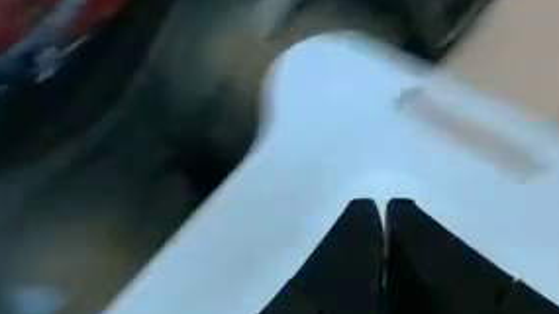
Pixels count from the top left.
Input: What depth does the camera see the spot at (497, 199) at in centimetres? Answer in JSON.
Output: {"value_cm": 22.6}
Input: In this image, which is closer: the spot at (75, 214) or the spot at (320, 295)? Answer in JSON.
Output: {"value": "spot at (320, 295)"}
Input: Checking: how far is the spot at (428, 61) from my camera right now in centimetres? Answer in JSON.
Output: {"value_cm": 30.9}
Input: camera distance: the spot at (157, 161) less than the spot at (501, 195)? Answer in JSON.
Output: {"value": false}
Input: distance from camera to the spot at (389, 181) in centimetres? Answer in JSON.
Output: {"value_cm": 26.4}
